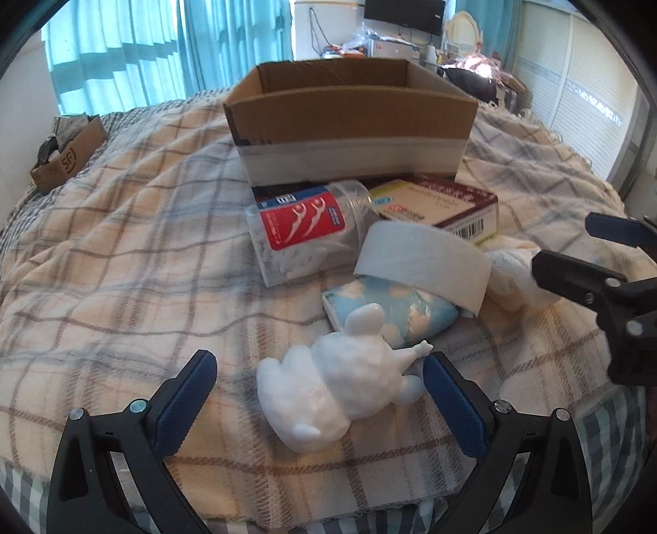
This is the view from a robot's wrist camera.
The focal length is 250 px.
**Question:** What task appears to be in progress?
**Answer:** Picking up a white animal figure

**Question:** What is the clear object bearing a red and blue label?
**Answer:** It is a transparent plastic container or package with a red and blue label.

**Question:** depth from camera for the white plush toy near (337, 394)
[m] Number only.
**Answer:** 0.094

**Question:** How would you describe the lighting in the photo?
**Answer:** The scene is lit by soft daylight, with brighter light coming through the curtains in the background.

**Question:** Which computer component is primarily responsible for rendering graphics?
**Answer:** The graphics processing unit (GPU)

